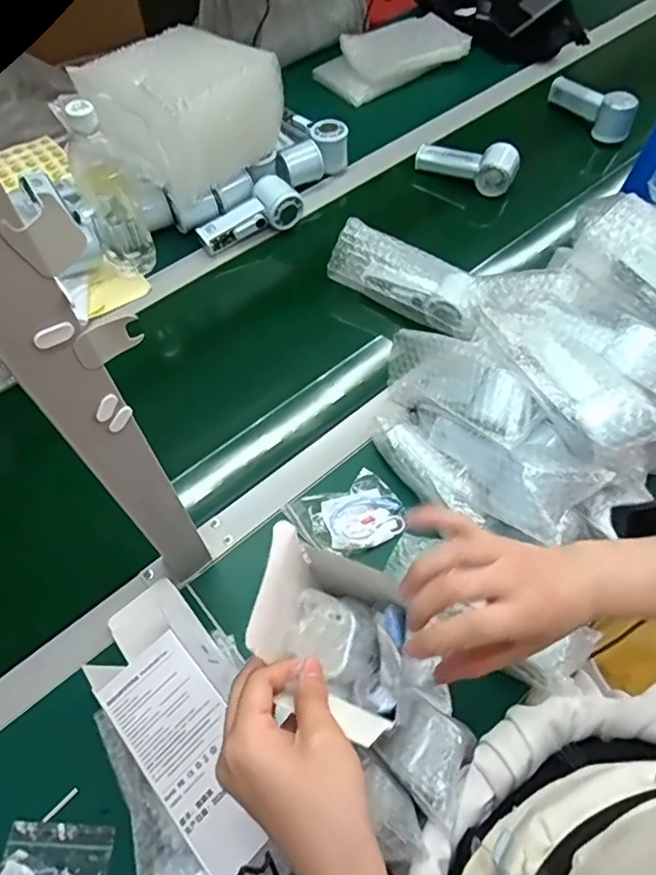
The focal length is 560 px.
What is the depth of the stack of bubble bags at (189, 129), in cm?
75.5
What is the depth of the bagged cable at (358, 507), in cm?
60.9
